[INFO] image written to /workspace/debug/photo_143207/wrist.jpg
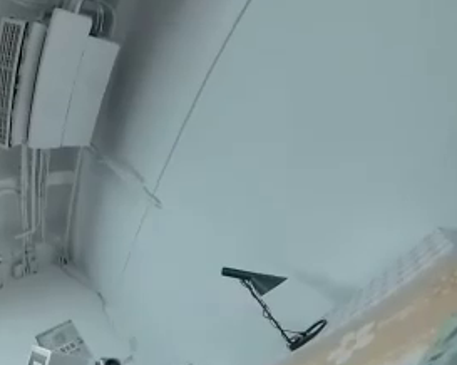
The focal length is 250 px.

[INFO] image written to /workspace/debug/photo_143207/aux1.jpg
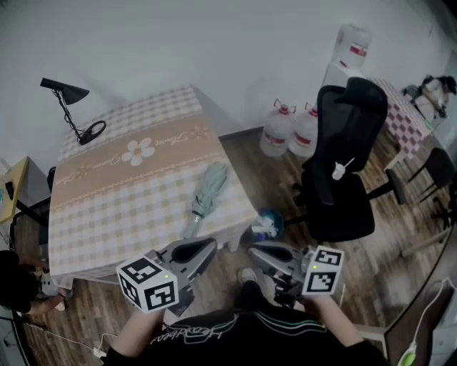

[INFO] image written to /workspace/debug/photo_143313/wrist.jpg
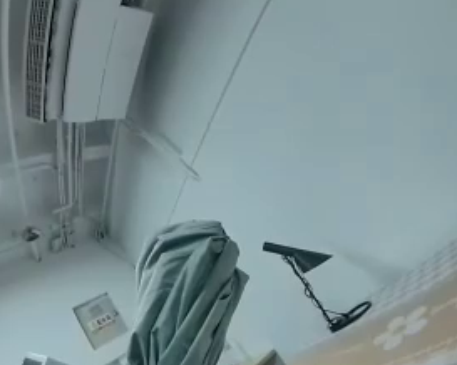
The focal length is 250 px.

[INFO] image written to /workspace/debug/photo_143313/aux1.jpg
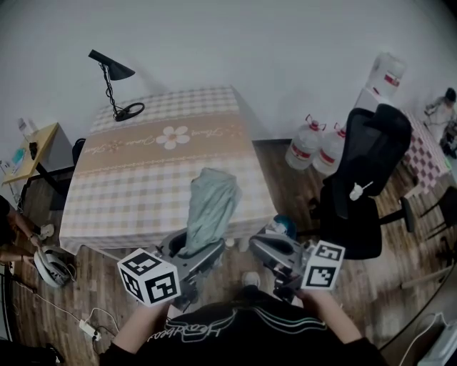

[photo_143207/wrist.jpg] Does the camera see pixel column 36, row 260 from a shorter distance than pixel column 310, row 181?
No

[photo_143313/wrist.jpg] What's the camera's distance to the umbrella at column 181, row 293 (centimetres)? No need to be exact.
17

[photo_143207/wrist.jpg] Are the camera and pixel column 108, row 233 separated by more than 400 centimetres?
No

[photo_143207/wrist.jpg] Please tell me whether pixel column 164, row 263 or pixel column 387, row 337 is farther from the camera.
pixel column 164, row 263

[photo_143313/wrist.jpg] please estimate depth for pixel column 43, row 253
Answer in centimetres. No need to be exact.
254

